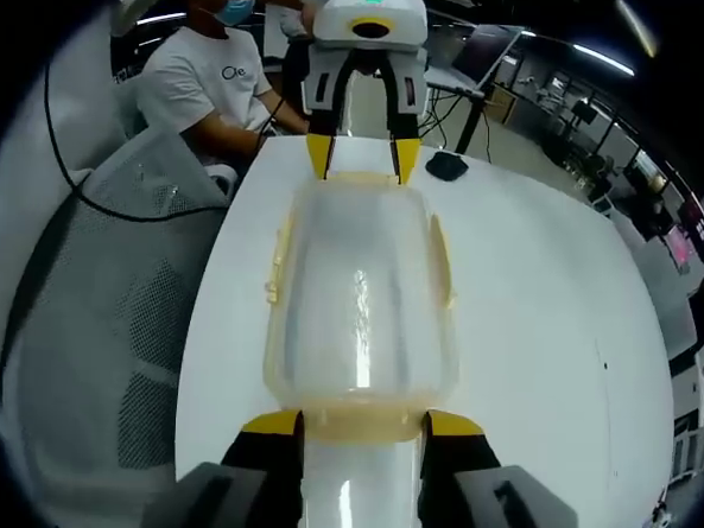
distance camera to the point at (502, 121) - 332.1 centimetres.
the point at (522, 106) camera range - 297.9 centimetres.
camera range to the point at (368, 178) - 20.5 centimetres.
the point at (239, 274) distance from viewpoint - 25.8 centimetres.
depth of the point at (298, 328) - 17.2 centimetres.
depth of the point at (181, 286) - 25.2 centimetres.
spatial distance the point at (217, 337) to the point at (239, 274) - 7.5 centimetres.
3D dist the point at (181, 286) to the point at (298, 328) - 18.8 centimetres.
